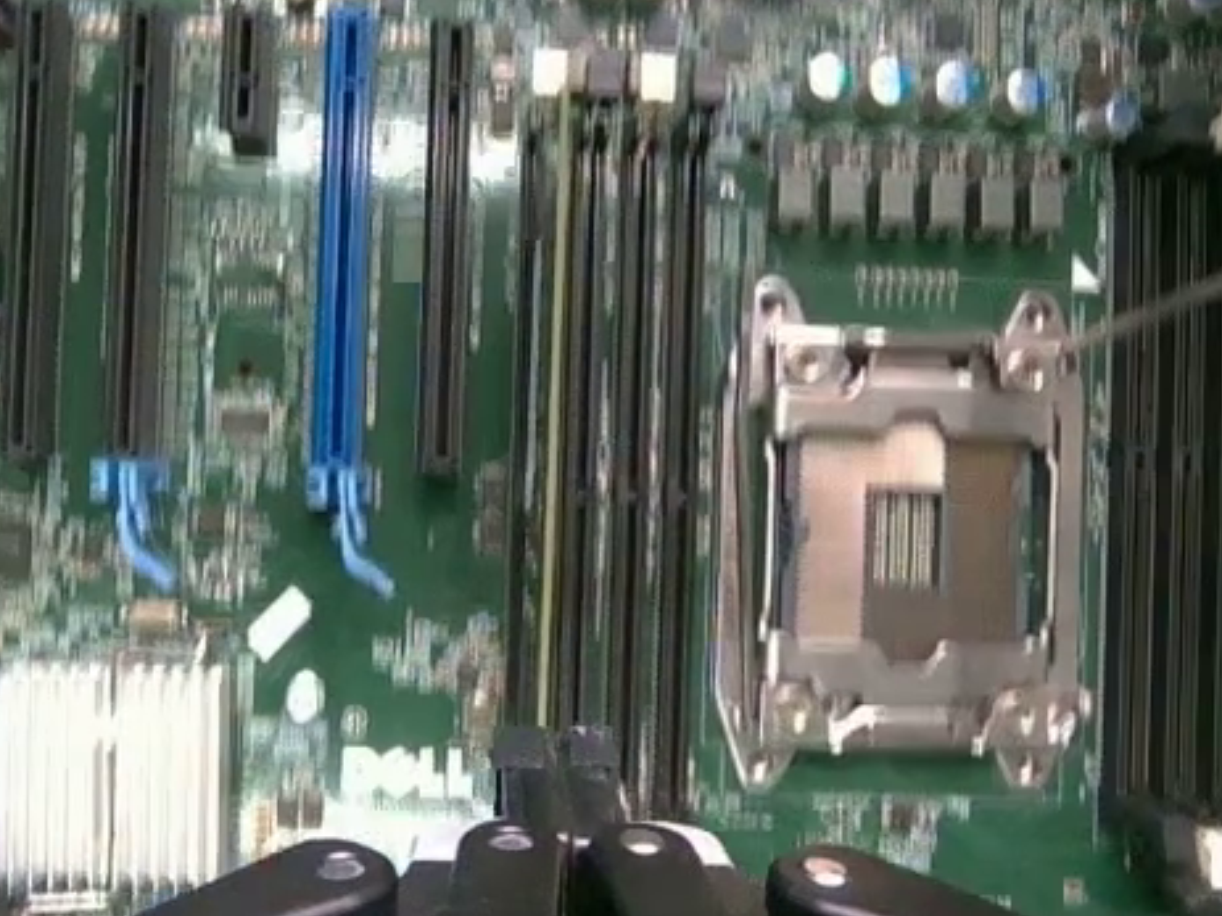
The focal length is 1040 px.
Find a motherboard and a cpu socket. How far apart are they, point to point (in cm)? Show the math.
Motherboard: at (545, 252), depth ≈ 21.1 cm
Cpu socket: at (898, 605), depth ≈ 21.1 cm
Gap in the image plane ≈ 10.2 cm
Depth gap = 21.1 - 21.1 = 0.0 cm
Total distance = √(gap in the image plane² + depth gap²) = √(10.2² + 0.0²) = 10.2 cm
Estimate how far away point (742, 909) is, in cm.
9.2
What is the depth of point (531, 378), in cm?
21.1
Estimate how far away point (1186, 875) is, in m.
0.197
